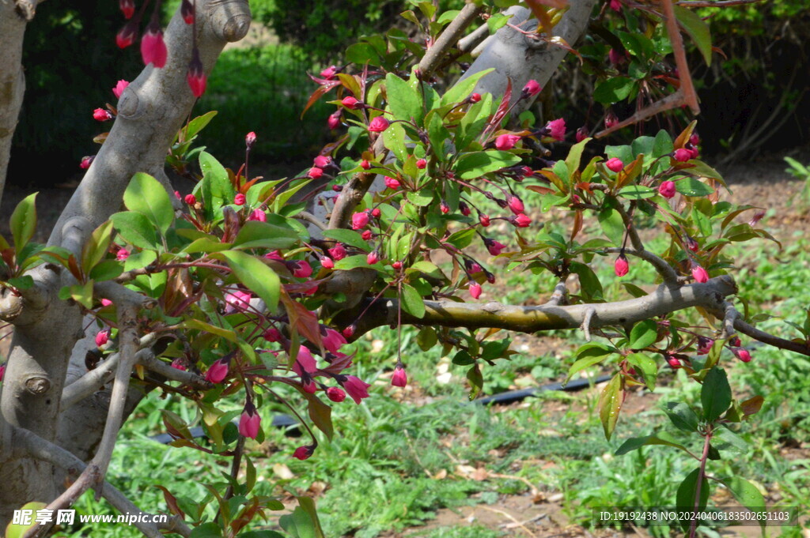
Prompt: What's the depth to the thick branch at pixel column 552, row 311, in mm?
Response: 1136

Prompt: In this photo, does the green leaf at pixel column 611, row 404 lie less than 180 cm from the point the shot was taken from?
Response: yes

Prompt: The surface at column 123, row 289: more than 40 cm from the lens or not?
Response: yes

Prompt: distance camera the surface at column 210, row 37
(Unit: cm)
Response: 90.9

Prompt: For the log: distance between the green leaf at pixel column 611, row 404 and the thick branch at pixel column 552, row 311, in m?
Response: 0.106

